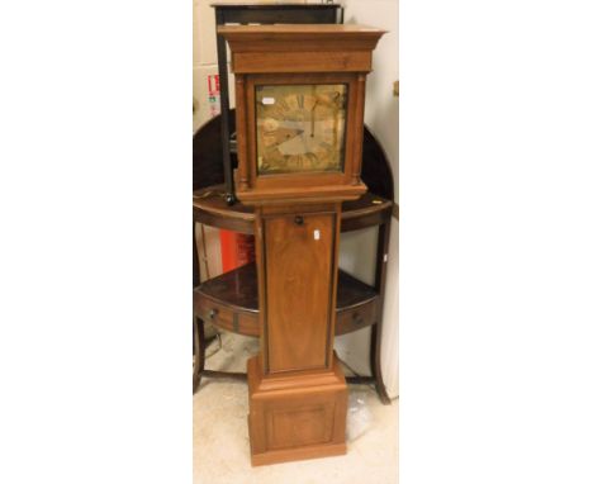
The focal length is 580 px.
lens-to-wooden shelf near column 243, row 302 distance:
8 feet.
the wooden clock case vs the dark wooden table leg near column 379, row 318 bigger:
The wooden clock case.
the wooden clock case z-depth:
7 feet.
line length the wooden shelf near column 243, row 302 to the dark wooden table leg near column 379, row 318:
2 feet.
